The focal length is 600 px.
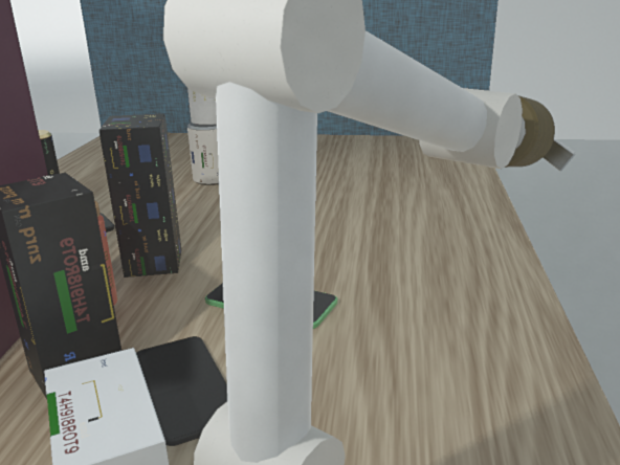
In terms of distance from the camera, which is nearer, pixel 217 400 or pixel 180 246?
pixel 217 400

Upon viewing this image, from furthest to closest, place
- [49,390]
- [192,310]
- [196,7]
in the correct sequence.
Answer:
[192,310], [49,390], [196,7]

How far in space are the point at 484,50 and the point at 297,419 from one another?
3.890 ft

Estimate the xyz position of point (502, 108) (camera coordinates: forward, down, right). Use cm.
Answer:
(46.6, -9.6, 14.9)

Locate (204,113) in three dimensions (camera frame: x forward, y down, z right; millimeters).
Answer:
(1071, -211, -187)

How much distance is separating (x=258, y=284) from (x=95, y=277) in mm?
308

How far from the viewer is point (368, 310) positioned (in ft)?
2.300

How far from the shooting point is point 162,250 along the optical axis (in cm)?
78.3

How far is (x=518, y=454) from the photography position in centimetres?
48.9

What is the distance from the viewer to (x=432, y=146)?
1.657 ft

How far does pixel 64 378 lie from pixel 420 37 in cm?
111.0

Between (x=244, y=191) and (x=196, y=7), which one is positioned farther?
(x=244, y=191)

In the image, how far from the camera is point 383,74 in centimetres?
31.8

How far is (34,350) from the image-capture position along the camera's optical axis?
0.545 meters

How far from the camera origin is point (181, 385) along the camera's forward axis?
1.865 feet

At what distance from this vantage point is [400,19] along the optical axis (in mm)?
1321

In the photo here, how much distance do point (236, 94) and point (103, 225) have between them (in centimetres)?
47.0
